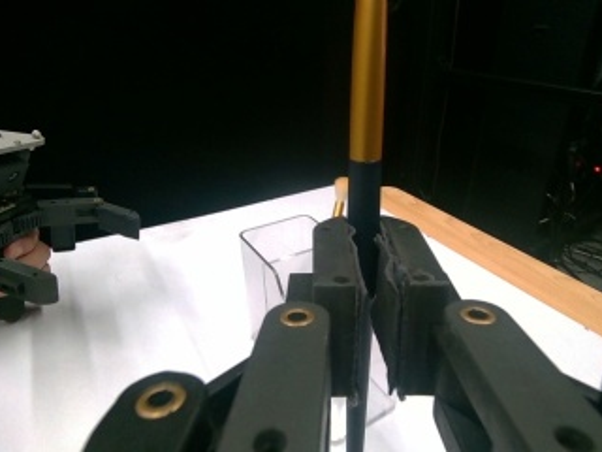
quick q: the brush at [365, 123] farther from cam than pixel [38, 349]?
No.
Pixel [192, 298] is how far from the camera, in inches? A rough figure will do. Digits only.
16
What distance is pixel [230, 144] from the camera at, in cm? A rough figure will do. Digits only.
107
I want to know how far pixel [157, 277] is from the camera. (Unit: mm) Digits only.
439
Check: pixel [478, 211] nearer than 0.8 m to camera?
No.
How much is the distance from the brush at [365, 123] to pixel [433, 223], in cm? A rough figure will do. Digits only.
53
